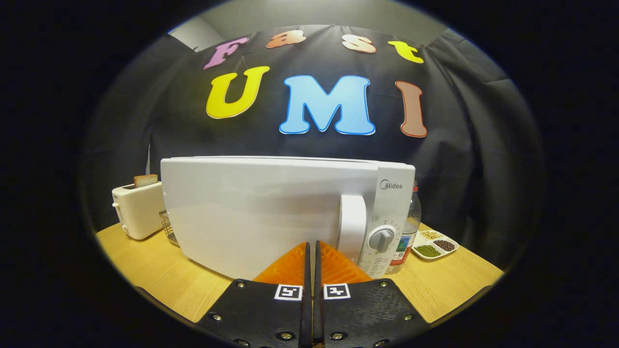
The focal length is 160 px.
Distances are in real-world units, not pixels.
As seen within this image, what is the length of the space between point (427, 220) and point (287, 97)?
81.0cm

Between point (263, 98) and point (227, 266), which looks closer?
point (227, 266)

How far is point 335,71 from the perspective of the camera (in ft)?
1.635

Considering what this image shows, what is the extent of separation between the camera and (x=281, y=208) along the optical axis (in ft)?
0.487

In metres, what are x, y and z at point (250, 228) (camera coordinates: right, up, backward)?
(-0.070, -0.061, -0.157)

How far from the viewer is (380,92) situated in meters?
0.497

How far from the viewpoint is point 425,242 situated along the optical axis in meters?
0.317

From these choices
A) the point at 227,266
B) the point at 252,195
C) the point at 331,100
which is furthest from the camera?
the point at 331,100

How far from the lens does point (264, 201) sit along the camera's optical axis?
0.149 metres

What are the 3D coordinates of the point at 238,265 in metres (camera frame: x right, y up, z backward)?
(-0.106, -0.137, -0.174)

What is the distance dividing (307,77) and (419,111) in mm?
490

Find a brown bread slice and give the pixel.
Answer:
(145, 181)

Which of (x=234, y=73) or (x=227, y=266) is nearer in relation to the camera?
(x=227, y=266)

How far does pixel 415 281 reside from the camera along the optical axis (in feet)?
0.646

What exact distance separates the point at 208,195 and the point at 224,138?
1.627 feet

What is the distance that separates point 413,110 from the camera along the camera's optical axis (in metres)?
0.501

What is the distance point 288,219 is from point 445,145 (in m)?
0.703

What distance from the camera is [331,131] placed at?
519mm
